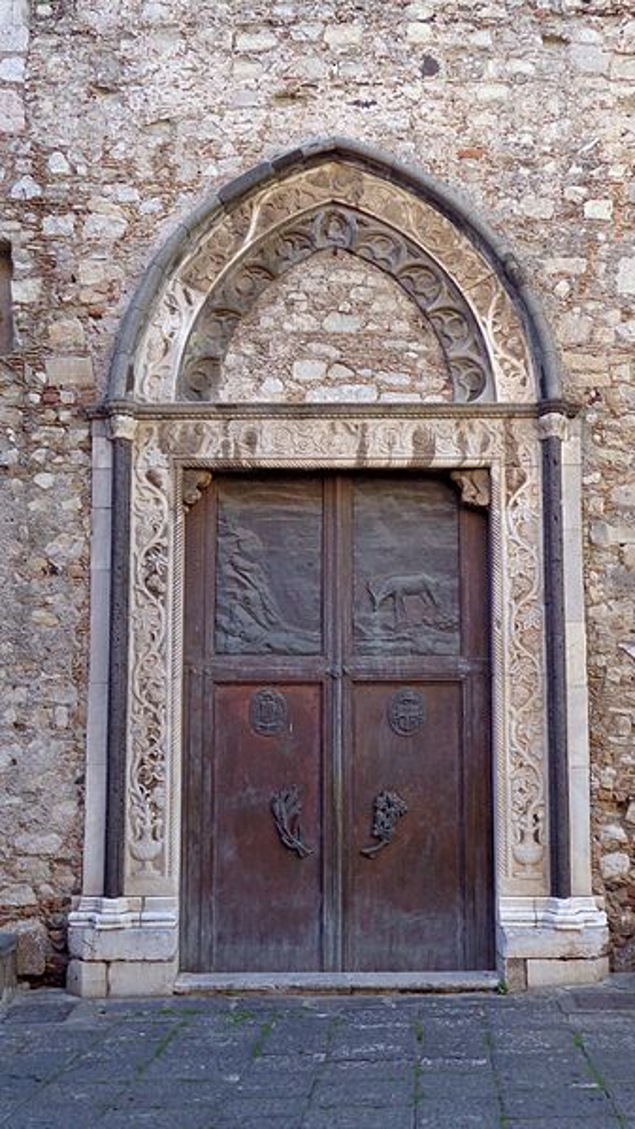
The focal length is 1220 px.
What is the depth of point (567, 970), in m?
5.44
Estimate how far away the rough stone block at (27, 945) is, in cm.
562.9
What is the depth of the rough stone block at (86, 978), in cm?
544.9
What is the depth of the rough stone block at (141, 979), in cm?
546.1
